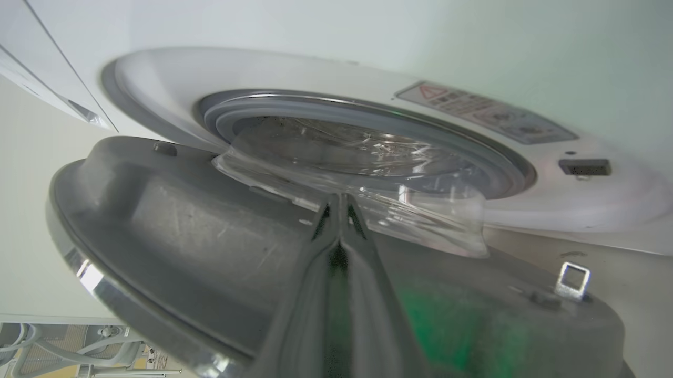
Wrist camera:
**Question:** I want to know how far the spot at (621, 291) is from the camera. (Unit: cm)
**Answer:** 42.3 cm

